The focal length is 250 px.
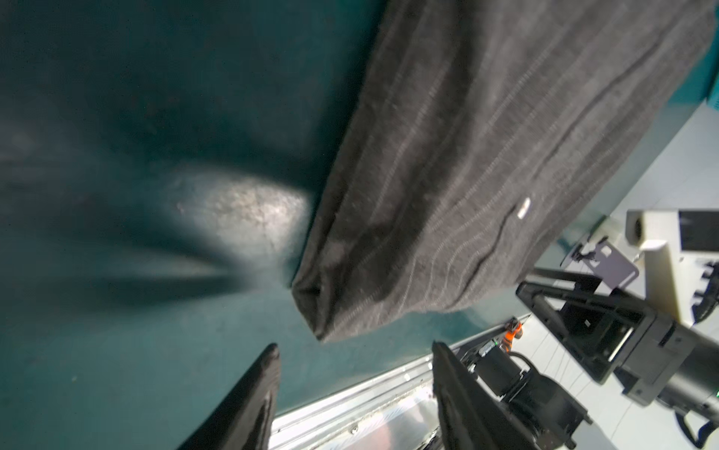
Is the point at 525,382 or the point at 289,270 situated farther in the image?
the point at 525,382

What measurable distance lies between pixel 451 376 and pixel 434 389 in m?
0.024

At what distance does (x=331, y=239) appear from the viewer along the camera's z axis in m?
0.109

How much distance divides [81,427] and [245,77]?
13.6 cm

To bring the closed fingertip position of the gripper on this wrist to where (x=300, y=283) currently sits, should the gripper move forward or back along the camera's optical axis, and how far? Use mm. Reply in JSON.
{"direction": "forward", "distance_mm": 24}

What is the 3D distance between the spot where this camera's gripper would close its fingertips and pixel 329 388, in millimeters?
134

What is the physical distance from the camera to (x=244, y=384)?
7.4cm

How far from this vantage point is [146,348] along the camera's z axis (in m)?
0.093

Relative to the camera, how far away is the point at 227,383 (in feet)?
0.427

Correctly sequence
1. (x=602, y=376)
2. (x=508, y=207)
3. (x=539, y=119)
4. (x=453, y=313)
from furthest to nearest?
1. (x=453, y=313)
2. (x=602, y=376)
3. (x=508, y=207)
4. (x=539, y=119)

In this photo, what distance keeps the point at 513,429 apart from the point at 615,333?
25.2 centimetres

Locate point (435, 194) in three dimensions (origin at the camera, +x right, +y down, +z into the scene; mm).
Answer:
(32, -9, 101)

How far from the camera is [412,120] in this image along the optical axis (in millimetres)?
88

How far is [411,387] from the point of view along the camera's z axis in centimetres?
34.8

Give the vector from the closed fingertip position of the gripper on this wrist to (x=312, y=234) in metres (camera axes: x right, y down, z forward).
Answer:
(-0.018, -0.045, 0.013)

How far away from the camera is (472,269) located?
0.169 metres

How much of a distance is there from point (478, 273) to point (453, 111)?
0.123 metres

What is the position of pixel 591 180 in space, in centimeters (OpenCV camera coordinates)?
(19.5, -3.0, 20.8)

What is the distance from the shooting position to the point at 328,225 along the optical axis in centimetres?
10.7

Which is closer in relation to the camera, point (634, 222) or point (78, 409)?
point (78, 409)

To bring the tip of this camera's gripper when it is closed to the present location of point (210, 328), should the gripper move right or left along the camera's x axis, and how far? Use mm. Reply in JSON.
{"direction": "left", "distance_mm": 60}

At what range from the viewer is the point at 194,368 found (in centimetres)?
11.2

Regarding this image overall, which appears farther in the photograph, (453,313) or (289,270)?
(453,313)

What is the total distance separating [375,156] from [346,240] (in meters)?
0.037

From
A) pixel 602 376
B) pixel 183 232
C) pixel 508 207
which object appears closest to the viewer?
pixel 183 232

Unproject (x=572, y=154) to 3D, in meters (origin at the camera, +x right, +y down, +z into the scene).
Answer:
(0.131, -0.036, 0.153)

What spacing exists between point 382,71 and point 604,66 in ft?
0.346
